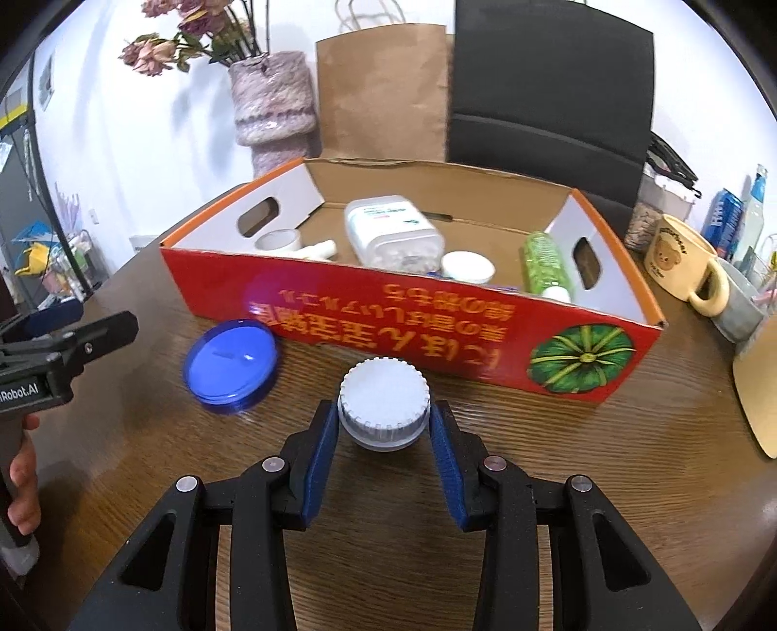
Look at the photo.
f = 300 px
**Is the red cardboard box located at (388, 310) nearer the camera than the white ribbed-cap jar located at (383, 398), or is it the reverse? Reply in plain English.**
The white ribbed-cap jar, by the look of it.

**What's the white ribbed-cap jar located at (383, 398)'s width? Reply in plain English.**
I'd put it at 3.6 cm.

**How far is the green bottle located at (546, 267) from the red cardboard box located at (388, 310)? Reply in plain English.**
Looks like 14.0 cm.

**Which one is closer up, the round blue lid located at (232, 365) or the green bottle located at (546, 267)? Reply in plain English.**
That's the round blue lid.

